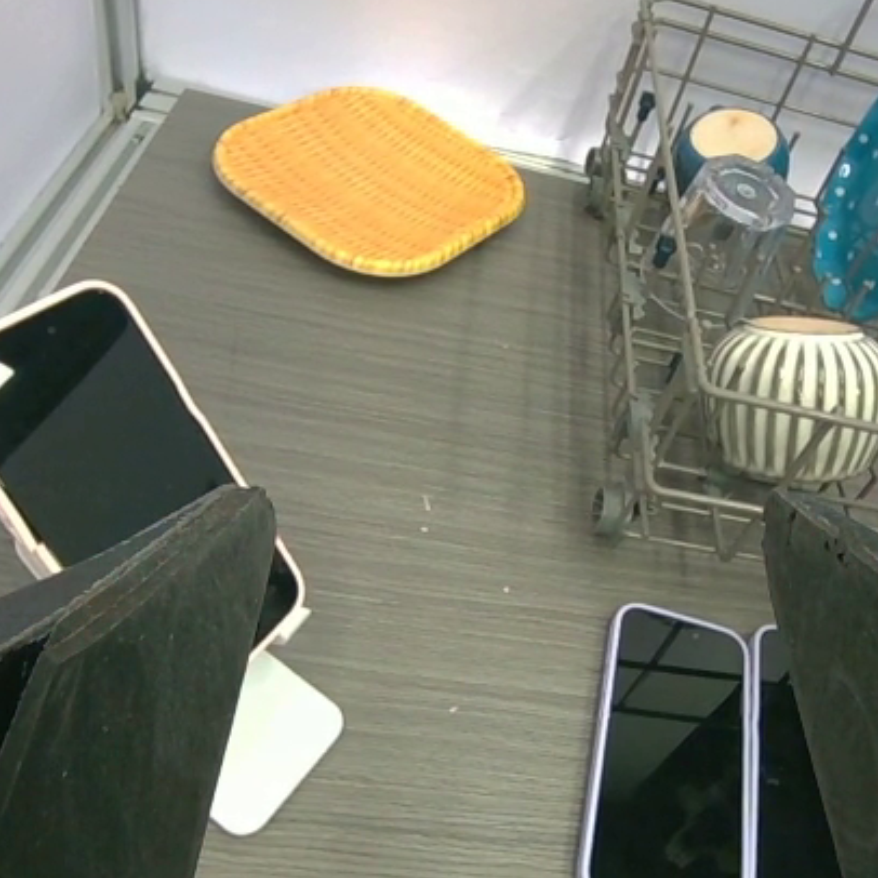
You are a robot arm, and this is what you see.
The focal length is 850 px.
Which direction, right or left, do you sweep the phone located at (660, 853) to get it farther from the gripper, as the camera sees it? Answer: right
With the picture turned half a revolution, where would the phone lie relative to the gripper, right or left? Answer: left
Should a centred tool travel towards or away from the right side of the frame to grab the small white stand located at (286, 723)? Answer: away from
